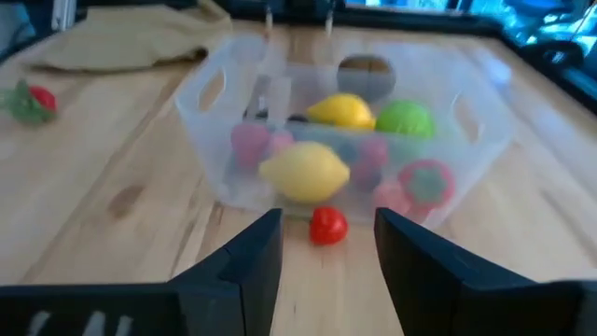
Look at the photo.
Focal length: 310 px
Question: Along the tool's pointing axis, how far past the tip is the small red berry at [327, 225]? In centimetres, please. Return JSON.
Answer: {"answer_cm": 8}

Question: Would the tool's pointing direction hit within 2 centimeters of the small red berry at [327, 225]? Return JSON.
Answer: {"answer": false}

